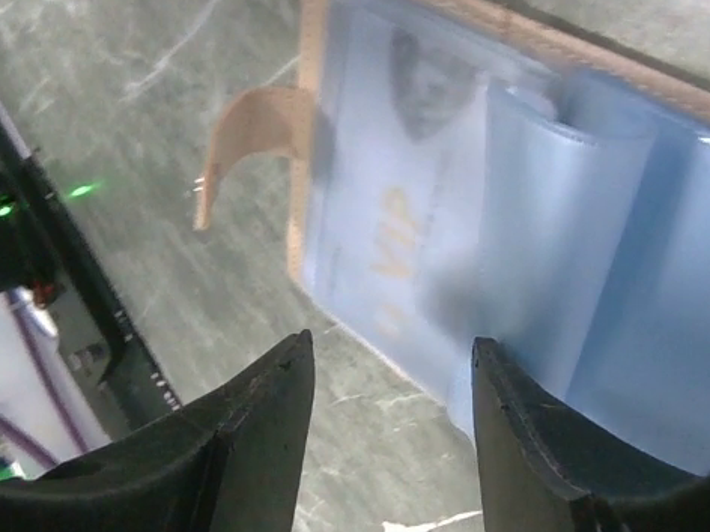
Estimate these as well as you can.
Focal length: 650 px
<question>If I'm looking through this camera, how far away is point (193,74) (cm)? No need to be exact.</question>
<answer>about 23 centimetres</answer>
<question>hey which is further back, point (375,353) or point (414,9)</question>
<answer>point (375,353)</answer>
<question>Along the viewing direction, how far away is point (17,96) (cm)? No need to be exact.</question>
<answer>about 36 centimetres</answer>
<question>What's the range from the camera to point (12,6) (cm)? No need to be exact.</question>
<answer>about 32 centimetres</answer>
<question>What's the depth to point (388,338) (cm)? No need to be exact.</question>
<answer>about 18 centimetres</answer>
